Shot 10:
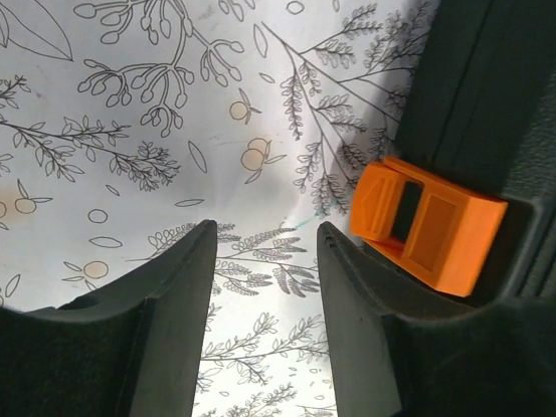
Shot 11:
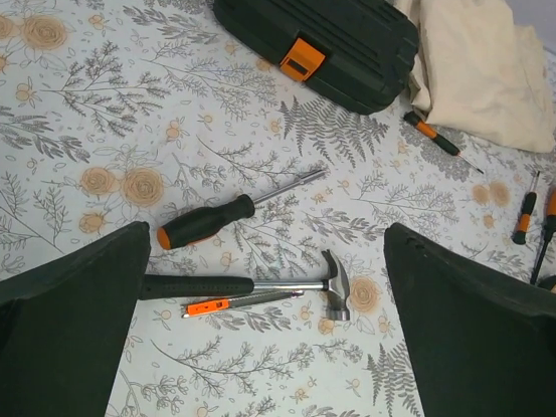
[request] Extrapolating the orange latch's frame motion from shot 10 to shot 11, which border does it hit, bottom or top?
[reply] Top
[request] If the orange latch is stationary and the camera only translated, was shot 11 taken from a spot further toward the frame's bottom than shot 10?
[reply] Yes
